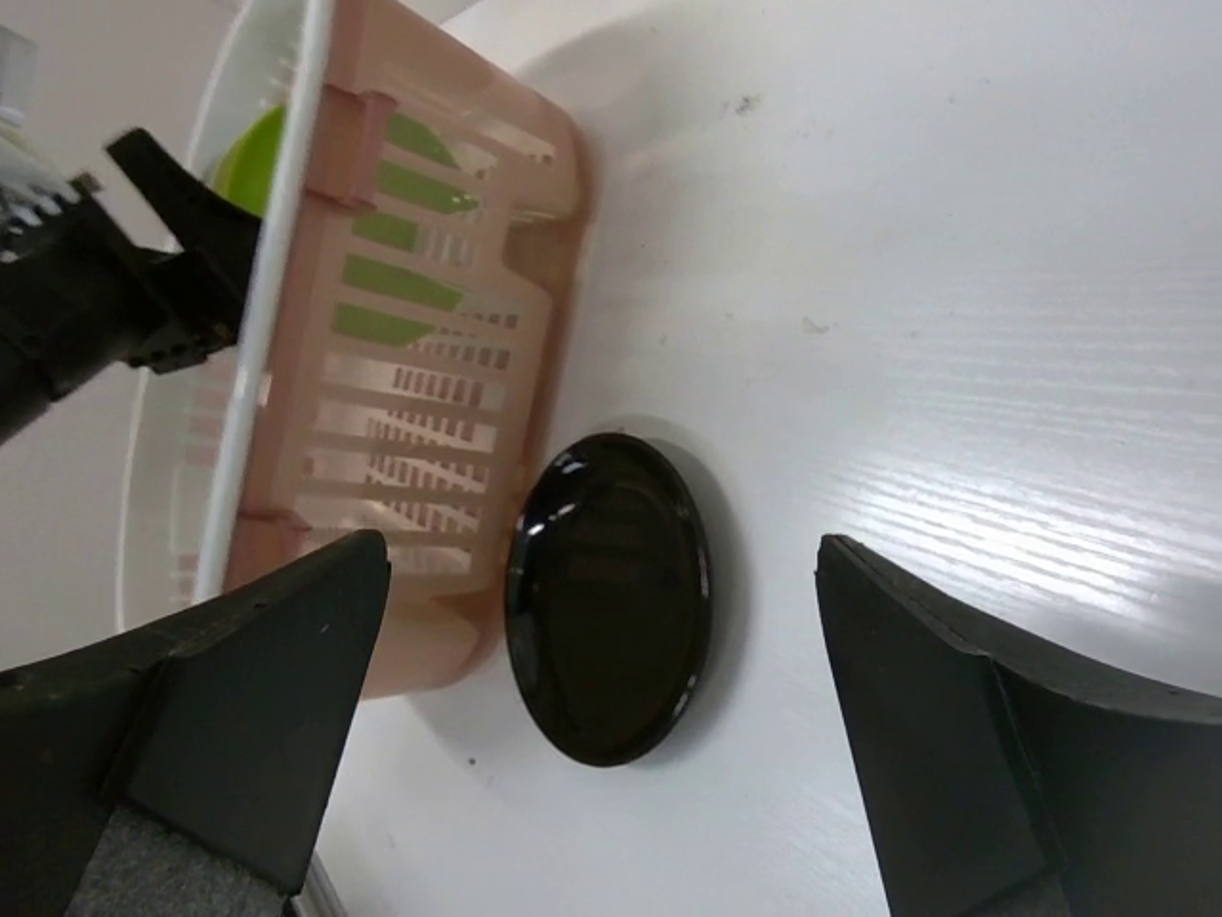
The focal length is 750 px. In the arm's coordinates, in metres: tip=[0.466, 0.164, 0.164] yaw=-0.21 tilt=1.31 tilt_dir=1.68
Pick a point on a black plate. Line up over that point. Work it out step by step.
Black plate: pixel (608, 587)
Where the gripper would land: (949, 597)
Error right in the image ≈ -0.161 m
Error up in the image ≈ 0.016 m
Image right, in the arm's axes = (cos(yaw), sin(yaw)) = (cos(-0.21), sin(-0.21)) = (0.978, -0.208)
Image up, in the arm's axes = (-sin(yaw), cos(yaw)) = (0.208, 0.978)
Move = error right × image right + error up × image up = -0.161 × (0.978, -0.208) + 0.016 × (0.208, 0.978) = (-0.154, 0.049) m
Goal = tip + move = (0.466, 0.164) + (-0.154, 0.049) = (0.312, 0.213) m
Distance to move = √((-0.154)² + 0.049²) = 0.162 m
Lined up already (within 0.02 m)? 0.162 ≥ 0.02, so no
